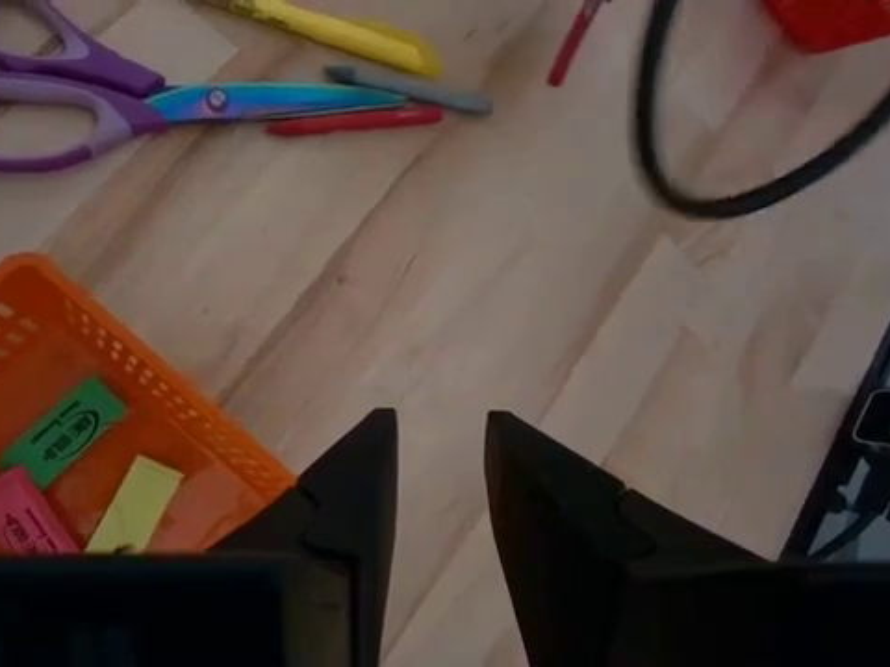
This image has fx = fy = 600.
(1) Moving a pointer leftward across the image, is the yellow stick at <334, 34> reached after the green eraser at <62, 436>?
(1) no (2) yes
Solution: (1)
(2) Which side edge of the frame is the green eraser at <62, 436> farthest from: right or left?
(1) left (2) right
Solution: (2)
